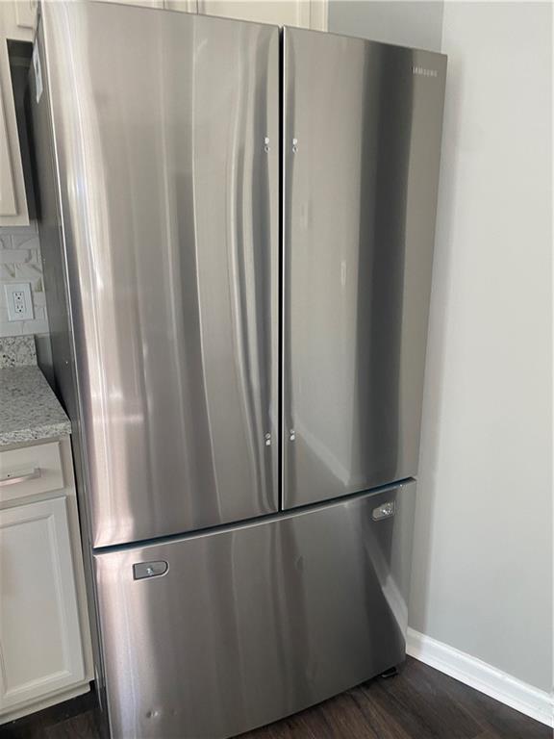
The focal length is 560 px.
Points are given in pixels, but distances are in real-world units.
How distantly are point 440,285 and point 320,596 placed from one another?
938 millimetres

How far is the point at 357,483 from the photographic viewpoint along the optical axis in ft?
5.03

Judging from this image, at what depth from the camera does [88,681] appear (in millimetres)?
1650

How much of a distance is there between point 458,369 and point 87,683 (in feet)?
4.71

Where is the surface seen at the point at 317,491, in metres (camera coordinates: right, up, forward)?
(0.11, -0.32, 1.47)

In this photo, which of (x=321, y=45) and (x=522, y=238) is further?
(x=522, y=238)

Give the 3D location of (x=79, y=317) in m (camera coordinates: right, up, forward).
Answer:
(-0.40, 0.10, 1.12)

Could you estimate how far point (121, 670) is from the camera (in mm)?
1335

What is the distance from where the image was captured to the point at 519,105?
1.38 metres

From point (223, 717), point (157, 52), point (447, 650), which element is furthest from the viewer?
point (447, 650)

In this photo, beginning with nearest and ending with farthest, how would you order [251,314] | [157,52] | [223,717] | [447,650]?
1. [157,52]
2. [251,314]
3. [223,717]
4. [447,650]

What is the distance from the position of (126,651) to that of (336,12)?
188 cm

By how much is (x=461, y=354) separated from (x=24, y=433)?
117 cm

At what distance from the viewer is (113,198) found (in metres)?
1.09

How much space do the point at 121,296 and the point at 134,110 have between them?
358 millimetres

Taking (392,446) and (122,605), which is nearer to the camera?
(122,605)

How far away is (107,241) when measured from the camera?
1.11 metres

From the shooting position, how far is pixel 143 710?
139 cm

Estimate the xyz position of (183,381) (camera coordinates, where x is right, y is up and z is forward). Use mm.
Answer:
(-206, -26, 1233)

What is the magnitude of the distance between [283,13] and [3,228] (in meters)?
1.05

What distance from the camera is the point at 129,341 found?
117 cm

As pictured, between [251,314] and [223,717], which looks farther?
[223,717]

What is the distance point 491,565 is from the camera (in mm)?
1653
